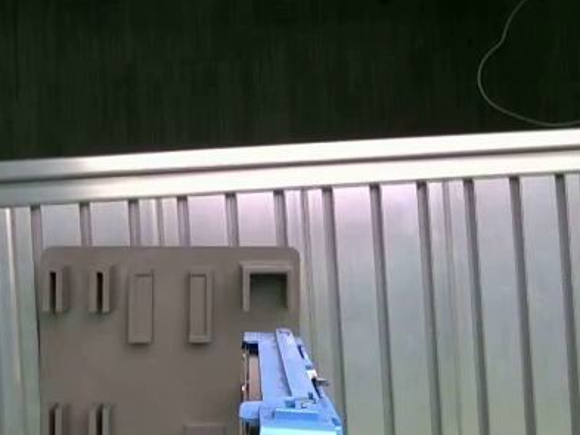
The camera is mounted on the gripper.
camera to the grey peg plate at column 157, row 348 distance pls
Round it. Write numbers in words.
Forty-six centimetres

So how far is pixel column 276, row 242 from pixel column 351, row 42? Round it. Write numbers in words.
Ninety-seven centimetres

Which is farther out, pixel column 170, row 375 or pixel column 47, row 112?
Pixel column 47, row 112

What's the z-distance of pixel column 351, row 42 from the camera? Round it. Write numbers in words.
One hundred thirty-four centimetres

